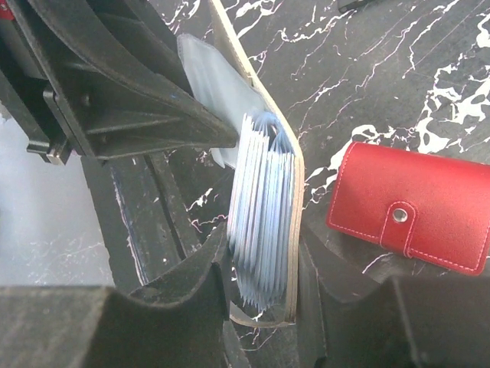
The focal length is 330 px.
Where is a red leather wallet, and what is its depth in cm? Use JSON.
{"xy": [416, 201], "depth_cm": 21.7}
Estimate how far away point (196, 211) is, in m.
0.37
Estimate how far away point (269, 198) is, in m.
0.12
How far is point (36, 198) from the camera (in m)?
0.60
